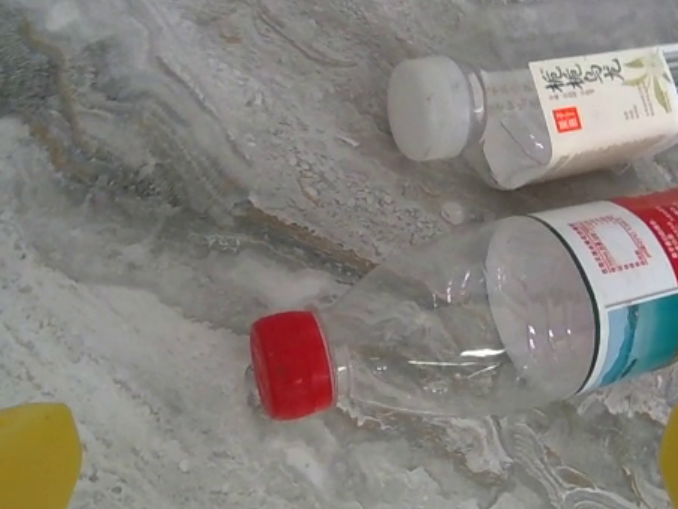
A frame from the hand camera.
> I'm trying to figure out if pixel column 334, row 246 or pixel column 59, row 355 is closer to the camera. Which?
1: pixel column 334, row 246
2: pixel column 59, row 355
2
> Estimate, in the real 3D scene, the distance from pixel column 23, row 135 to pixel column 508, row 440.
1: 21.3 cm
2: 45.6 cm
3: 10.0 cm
1
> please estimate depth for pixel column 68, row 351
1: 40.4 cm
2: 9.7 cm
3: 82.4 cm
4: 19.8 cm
4
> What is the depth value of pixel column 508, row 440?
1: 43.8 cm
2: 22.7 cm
2
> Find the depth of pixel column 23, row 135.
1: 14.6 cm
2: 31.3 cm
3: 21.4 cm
3
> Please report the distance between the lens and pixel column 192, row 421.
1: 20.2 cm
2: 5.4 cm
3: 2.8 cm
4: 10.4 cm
1
